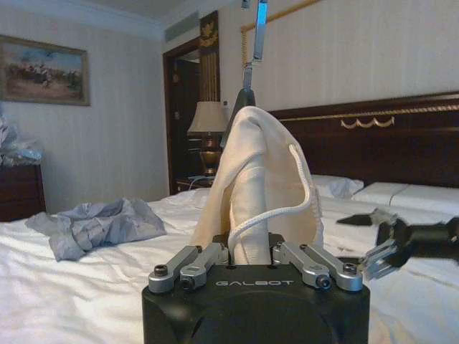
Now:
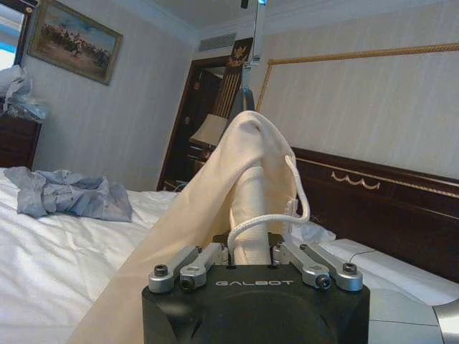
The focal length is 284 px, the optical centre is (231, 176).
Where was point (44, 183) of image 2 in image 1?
[70, 223]
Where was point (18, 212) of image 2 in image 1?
[57, 260]
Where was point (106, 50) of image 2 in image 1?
[75, 71]
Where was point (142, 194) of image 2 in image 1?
[162, 202]
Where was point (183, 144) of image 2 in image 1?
[181, 139]
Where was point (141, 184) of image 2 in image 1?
[152, 192]
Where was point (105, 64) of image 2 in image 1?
[79, 86]
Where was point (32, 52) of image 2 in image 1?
[5, 97]
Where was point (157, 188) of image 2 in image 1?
[170, 191]
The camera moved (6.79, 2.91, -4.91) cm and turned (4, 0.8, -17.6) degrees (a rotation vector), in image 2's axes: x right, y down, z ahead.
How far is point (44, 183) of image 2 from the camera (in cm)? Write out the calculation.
In image 1: (70, 223)
Lens distortion: small
With the camera's turn undone = (70, 223) rotated by (-4, -0.8, 17.6) degrees = (54, 191)
Shift in x = 54 - 44 = 10 px
Pixels from centre = 54 - 231 = -177 px
Depth = (focal length * move right - pixels from centre * move ahead) / shift = (284 * 6.79 - (-177) * (-4.91)) / 10 = (1928.36 - 869.07) / 10 = 1059.29 / 10 = 105.9 cm
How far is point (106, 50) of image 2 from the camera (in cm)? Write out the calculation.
In image 1: (75, 71)
Lens distortion: small
With the camera's turn undone = (75, 71) rotated by (-4, -0.8, 17.6) degrees = (110, 51)
Shift in x = 110 - 106 = 4 px, too small to triangulate
Depth by eye: about 320.3 cm
